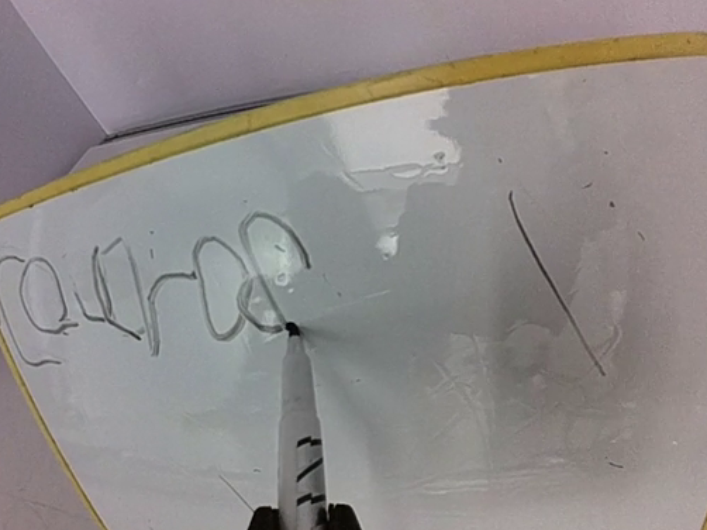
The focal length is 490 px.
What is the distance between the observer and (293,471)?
0.100 meters

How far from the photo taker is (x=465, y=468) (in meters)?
0.147

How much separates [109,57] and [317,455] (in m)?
0.745

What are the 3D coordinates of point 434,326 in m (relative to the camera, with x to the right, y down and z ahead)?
(0.023, 0.017, 0.133)

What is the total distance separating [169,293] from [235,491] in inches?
3.47

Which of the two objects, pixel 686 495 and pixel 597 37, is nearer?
pixel 686 495

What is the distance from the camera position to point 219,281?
0.145m

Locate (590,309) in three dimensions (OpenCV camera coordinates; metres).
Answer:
(0.064, 0.011, 0.120)

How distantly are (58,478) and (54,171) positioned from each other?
0.582m

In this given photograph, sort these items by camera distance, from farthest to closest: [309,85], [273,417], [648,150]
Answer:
[309,85] > [273,417] > [648,150]

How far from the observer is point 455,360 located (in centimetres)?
13.5

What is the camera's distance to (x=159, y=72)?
0.642 metres

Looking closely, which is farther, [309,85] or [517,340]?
[309,85]

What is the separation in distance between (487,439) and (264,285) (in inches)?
3.30

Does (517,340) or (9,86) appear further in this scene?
(9,86)

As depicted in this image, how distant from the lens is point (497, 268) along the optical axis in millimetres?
123

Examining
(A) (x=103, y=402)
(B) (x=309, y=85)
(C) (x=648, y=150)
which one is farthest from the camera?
(B) (x=309, y=85)

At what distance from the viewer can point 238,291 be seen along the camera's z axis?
0.145 meters

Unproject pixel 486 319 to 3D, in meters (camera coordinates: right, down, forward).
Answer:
(0.036, 0.015, 0.129)

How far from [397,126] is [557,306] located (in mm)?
63

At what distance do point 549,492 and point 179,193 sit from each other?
153mm

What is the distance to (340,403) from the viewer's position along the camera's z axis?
150 millimetres

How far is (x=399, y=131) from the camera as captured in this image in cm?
11.5
